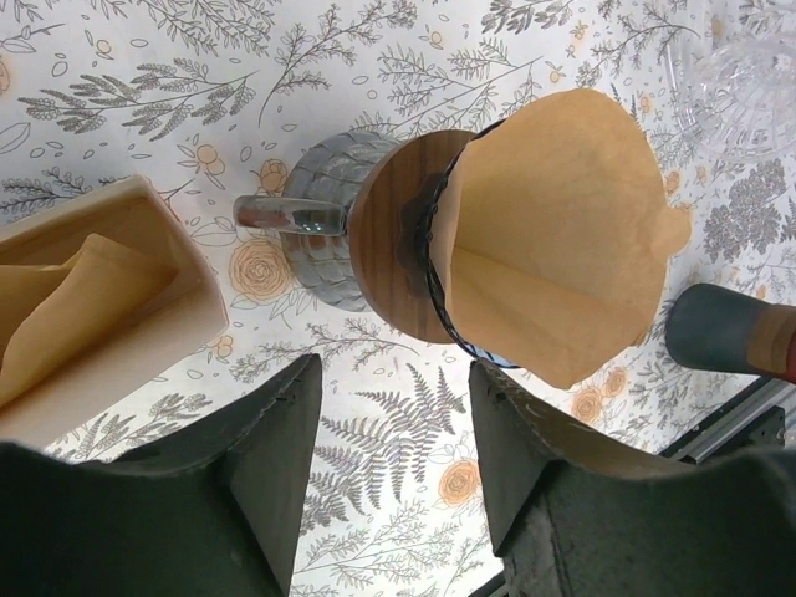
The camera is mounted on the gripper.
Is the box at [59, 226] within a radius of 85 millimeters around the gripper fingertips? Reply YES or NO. NO
